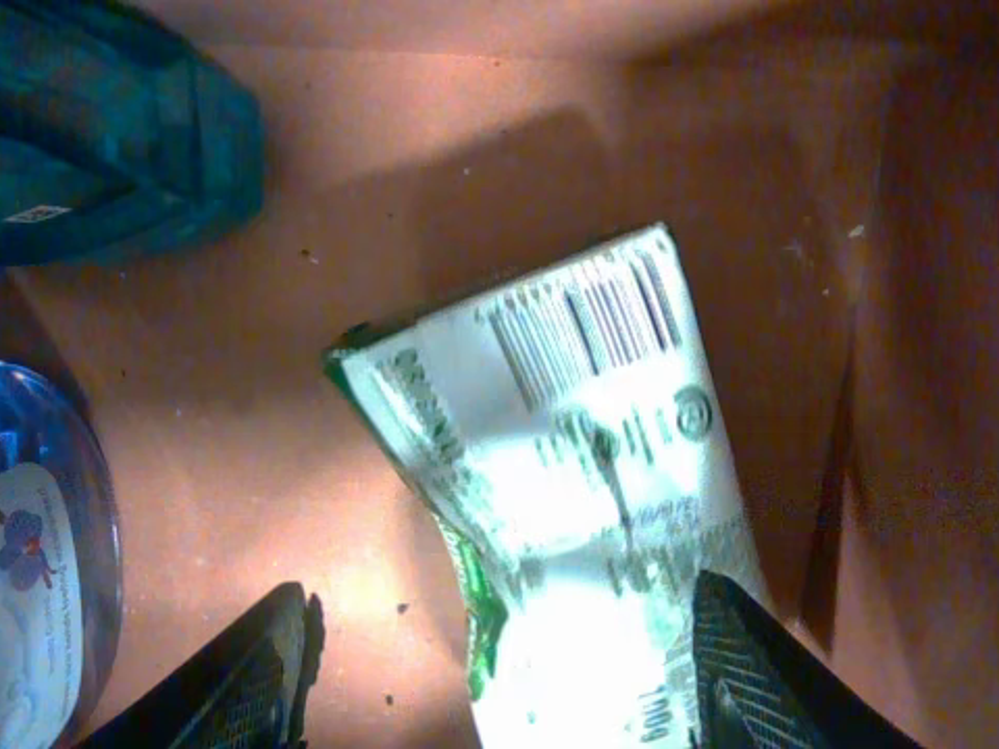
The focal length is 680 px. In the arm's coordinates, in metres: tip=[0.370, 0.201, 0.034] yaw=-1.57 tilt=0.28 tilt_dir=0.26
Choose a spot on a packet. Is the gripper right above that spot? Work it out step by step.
Packet: pixel (575, 458)
Where the gripper would land: (479, 582)
Offset right in the picture ≈ 0.014 m
Offset up in the picture ≈ 0.022 m
Picture right, in the arm's axes = (cos(yaw), sin(yaw)) = (cos(-1.57), sin(-1.57)) = (0.001, -1.000)
Picture up, in the arm's axes = (-sin(yaw), cos(yaw)) = (1.000, 0.001)
Move = offset right · picture right + offset up · picture up = 0.014 · (0.001, -1.000) + 0.022 · (1.000, 0.001) = (0.022, -0.014) m
Target = tip + move = (0.370, 0.201) + (0.022, -0.014) = (0.392, 0.187) m
Length of the move = √(0.022² + (-0.014)²) = 0.026 m
Lined up (within 0.02 m)? 0.026 ≥ 0.02, so no
